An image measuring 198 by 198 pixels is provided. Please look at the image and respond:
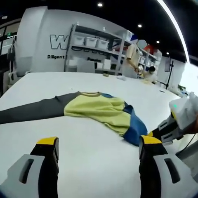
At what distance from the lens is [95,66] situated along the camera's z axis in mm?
2190

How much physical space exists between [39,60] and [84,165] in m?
2.71

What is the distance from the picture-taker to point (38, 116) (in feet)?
0.81

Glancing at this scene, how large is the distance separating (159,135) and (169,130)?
1.42 inches

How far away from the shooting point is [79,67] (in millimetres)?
1852

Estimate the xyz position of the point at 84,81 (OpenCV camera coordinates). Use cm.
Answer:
(-12.7, -14.8, 72.3)

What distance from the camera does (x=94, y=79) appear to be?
83.2 cm

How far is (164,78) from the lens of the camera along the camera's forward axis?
3.81 m

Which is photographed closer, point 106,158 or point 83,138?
point 106,158

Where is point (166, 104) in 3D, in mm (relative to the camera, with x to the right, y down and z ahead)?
(595, 46, 612)

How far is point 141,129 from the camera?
0.26 meters

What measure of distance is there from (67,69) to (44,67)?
0.88 metres

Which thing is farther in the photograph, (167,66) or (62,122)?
(167,66)

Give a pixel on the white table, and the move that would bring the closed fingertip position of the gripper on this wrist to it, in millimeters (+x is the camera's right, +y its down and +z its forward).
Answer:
[90, 156], offset (-21, 87, 50)

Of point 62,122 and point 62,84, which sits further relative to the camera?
point 62,84

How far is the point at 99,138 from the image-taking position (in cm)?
23.5

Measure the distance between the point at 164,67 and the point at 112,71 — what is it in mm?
3843

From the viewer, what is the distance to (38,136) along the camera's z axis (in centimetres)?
18.4
